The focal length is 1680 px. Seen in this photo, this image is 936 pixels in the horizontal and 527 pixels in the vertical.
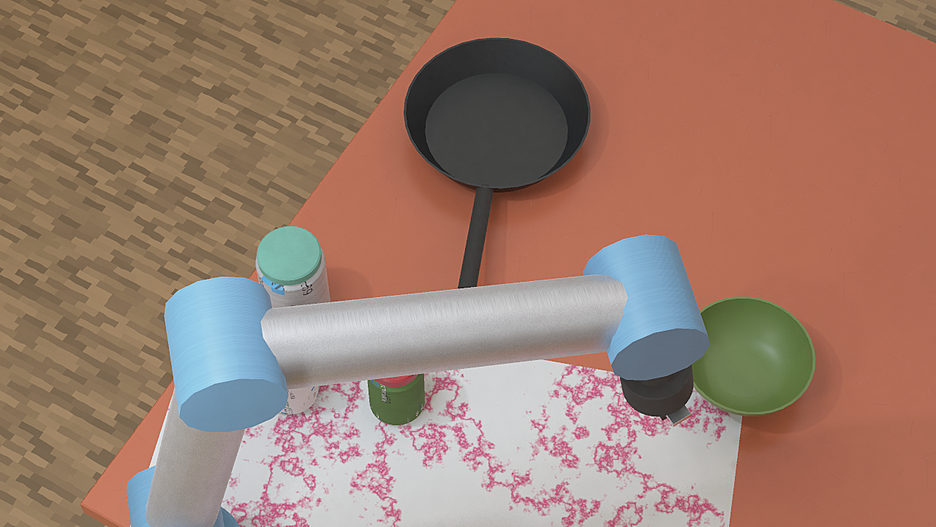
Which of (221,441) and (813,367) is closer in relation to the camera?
(221,441)

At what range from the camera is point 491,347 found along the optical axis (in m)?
1.53

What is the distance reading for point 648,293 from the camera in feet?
5.13

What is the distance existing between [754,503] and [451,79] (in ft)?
2.28

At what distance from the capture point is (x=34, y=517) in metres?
2.90

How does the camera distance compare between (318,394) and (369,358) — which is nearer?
(369,358)

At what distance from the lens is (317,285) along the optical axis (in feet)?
6.39

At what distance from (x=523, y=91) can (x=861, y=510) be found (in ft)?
2.30

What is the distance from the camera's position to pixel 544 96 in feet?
7.25

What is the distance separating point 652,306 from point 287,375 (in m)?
0.34

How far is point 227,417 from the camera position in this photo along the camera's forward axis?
1.49m

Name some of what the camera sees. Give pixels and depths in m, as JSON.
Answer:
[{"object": "jar", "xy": [292, 268], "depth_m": 1.920}, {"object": "pan", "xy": [495, 123], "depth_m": 2.188}]

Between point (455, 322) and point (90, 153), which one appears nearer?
point (455, 322)

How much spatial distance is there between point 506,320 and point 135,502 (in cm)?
49.3

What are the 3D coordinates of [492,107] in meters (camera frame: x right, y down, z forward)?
(0.032, -0.205, 2.202)

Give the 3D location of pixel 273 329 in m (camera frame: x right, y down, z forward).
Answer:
(-0.172, 0.059, 1.482)

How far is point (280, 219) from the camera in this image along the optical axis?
126.77 inches

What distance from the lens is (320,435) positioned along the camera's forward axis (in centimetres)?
195.7
